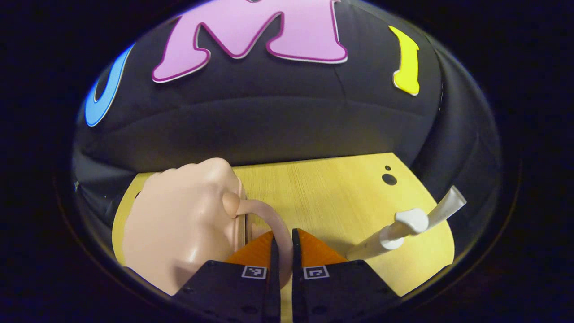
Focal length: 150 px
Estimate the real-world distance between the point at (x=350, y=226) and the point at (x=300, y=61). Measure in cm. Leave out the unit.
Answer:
40.5
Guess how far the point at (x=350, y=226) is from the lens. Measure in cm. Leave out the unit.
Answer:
28.8
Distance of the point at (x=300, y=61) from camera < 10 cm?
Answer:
No
